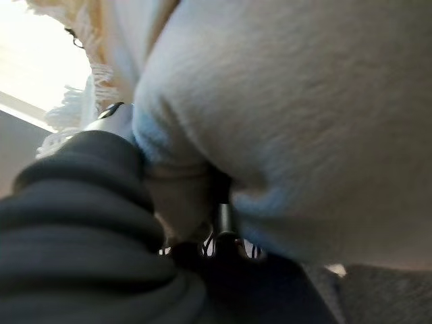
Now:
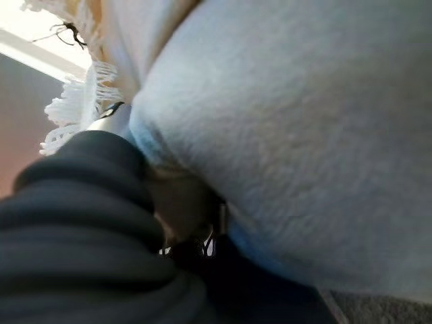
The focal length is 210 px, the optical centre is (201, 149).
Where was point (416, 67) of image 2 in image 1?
out of view
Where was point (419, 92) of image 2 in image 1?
out of view
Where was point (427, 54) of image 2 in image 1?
out of view
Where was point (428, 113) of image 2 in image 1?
out of view
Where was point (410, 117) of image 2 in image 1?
out of view
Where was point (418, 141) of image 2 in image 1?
out of view
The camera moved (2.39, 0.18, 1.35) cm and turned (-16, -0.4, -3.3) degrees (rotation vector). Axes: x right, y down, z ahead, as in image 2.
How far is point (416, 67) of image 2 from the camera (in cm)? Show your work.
In image 1: out of view, so can't triangulate
Depth ≈ 4.2 cm
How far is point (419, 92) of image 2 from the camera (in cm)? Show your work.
In image 1: out of view, so can't triangulate
Depth ≈ 4.3 cm
